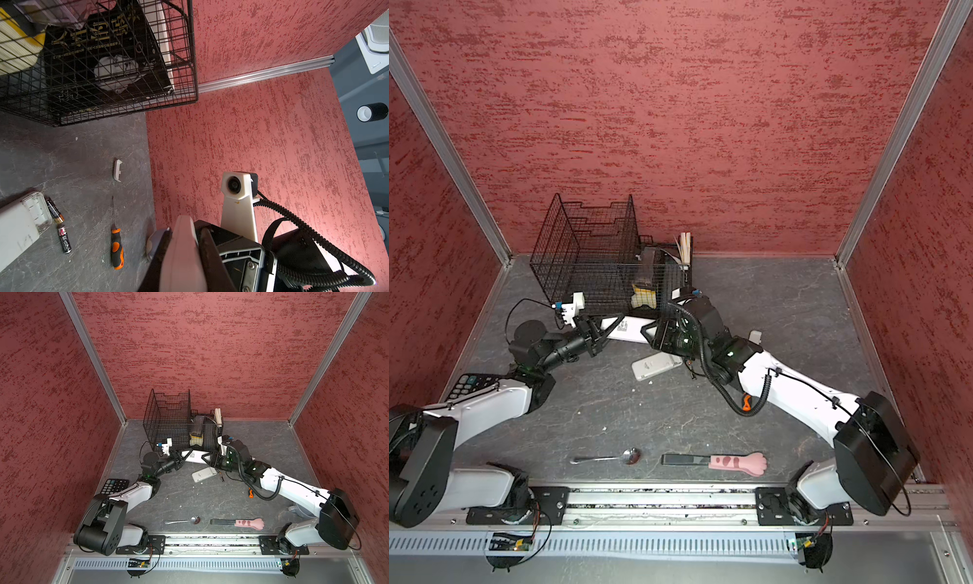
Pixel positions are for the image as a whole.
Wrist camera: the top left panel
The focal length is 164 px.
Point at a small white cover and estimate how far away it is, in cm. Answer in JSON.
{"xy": [118, 170], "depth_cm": 46.2}
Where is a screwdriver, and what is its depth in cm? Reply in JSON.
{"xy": [116, 242], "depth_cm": 38.3}
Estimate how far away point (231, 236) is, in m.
0.19
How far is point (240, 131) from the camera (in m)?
0.81
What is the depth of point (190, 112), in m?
0.85
